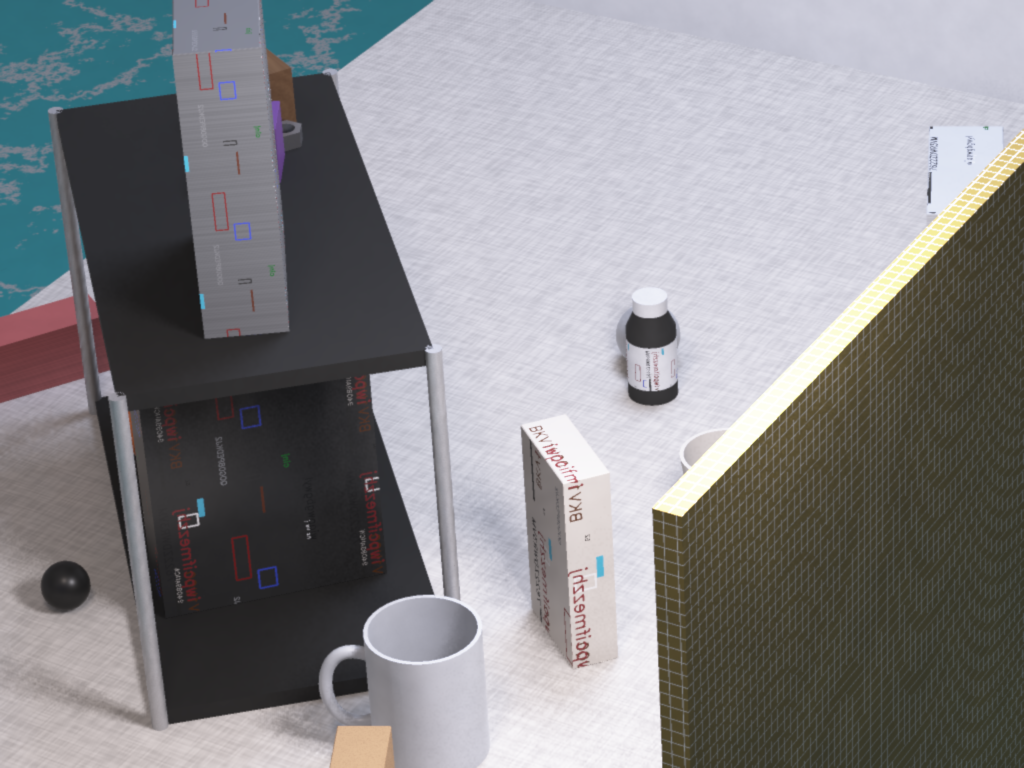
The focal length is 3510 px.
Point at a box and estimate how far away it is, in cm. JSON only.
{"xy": [570, 540], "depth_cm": 264.6}
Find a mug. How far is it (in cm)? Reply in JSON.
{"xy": [421, 681], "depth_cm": 254.9}
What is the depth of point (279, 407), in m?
2.703
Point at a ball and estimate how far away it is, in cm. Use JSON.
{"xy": [65, 585], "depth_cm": 278.8}
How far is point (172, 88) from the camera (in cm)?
544.9
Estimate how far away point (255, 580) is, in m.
2.777
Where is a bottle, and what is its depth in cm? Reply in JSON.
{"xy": [651, 349], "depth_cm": 300.0}
